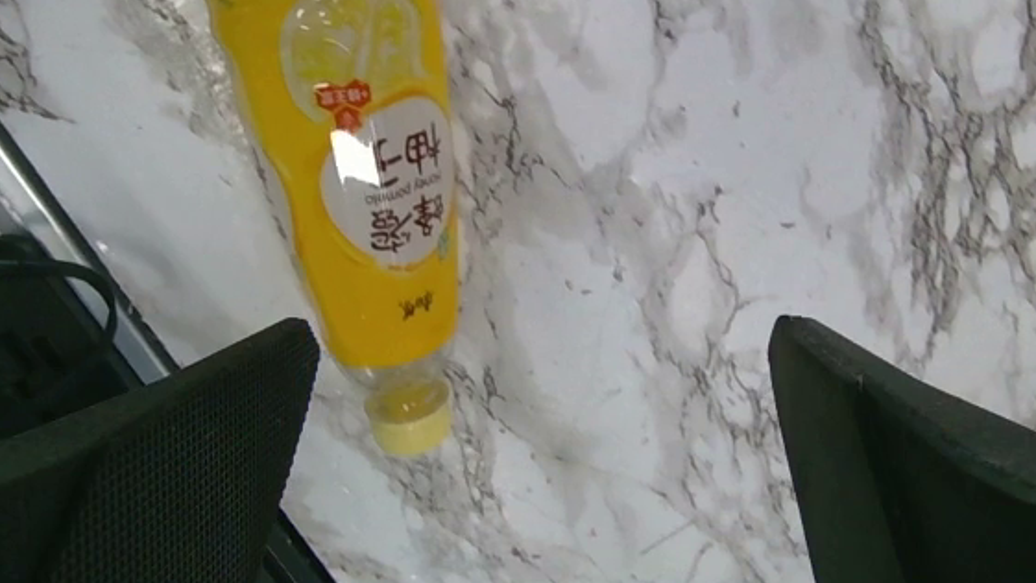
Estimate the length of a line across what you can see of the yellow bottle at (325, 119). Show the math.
Real size ≈ 5.7 cm
Edges: (257, 137), (445, 88)
Size in pixels = sqrt((445 - 257)^2 + (137 - 88)^2) = 194 px
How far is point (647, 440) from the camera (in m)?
0.355
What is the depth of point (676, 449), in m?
0.360
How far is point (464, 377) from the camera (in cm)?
32.9
